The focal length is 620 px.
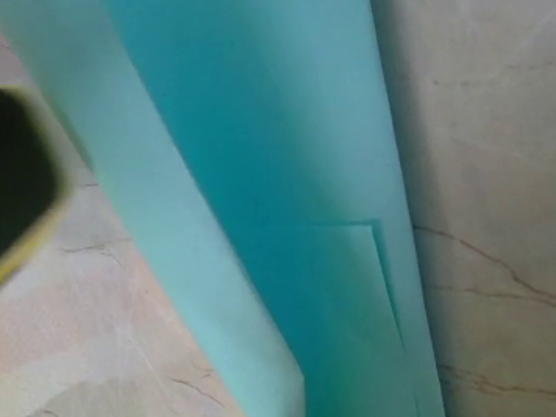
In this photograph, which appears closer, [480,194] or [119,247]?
[480,194]

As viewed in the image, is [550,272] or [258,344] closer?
[550,272]

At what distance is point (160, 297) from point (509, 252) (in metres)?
0.082

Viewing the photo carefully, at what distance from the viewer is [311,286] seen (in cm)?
9.3

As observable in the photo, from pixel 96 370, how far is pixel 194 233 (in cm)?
8.0

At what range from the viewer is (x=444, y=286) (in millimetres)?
79

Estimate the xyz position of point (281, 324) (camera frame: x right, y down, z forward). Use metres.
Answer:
(0.001, 0.019, 0.099)

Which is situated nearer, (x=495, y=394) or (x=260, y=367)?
(x=495, y=394)

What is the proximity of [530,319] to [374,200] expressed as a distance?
25 mm

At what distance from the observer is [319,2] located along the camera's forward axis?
3.15 inches

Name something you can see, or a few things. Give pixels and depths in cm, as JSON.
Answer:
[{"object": "folded paper", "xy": [253, 106], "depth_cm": 9.2}]

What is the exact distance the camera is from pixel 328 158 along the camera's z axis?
85 millimetres

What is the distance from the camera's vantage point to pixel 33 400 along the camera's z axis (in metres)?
0.216

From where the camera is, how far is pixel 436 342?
0.082 meters

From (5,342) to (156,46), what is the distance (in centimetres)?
16.5

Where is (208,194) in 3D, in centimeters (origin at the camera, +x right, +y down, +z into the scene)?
(-1.2, -0.2, 10.4)

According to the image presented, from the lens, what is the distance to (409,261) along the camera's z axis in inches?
3.17

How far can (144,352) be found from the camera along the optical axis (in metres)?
0.145
